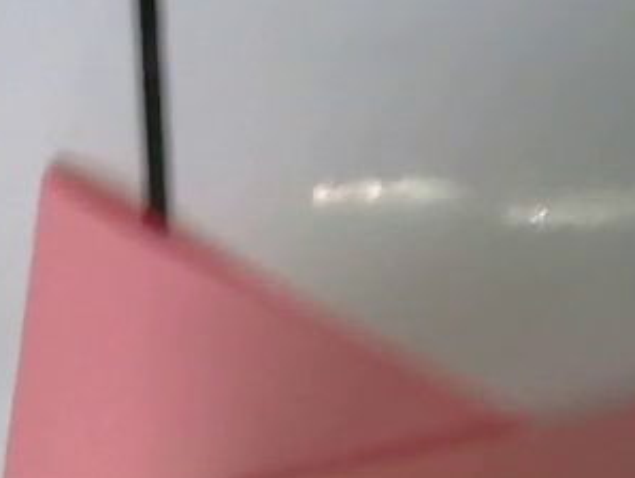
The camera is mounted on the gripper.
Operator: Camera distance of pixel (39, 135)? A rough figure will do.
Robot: Approx. 4 in.
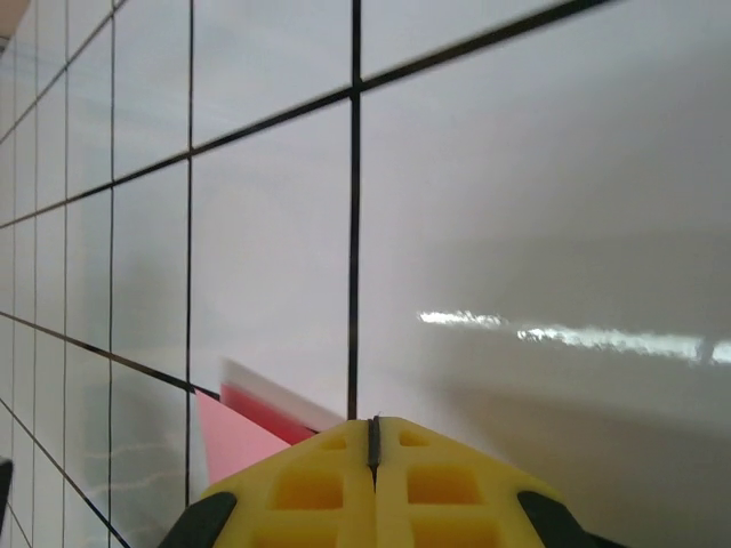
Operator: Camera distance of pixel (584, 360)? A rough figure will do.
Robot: Approx. 3 in.
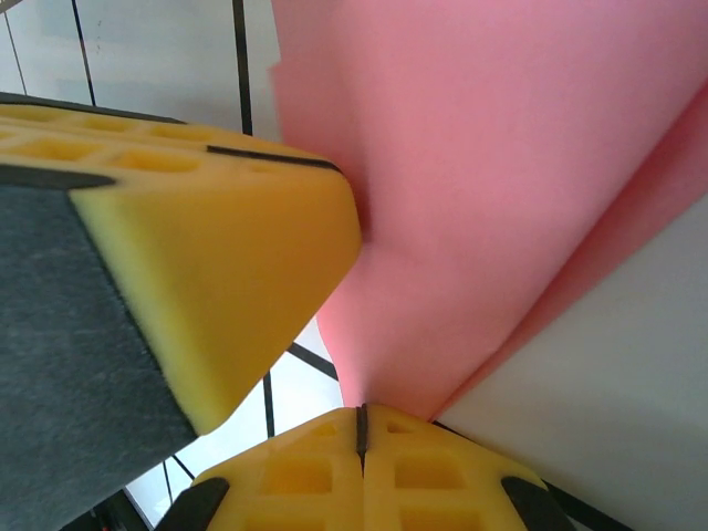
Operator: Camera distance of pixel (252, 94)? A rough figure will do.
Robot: Approx. 4 in.
